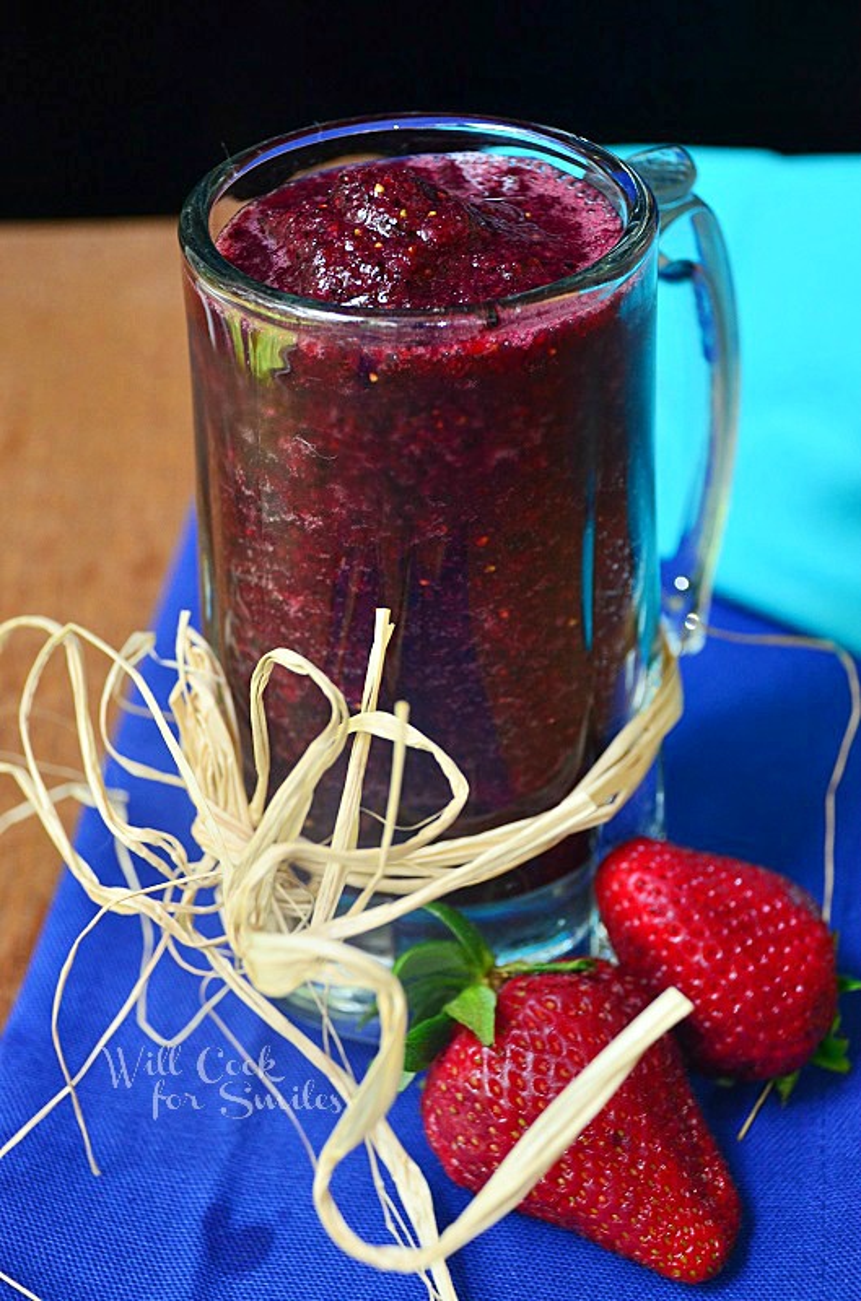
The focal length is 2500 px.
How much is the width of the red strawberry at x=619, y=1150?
3.9 cm
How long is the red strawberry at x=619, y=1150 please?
6.6 cm
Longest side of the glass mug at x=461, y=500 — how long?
13.0 cm
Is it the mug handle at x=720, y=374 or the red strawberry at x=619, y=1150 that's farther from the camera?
The mug handle
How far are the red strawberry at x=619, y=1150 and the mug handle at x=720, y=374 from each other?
14.2 cm
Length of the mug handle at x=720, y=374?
8.7 cm
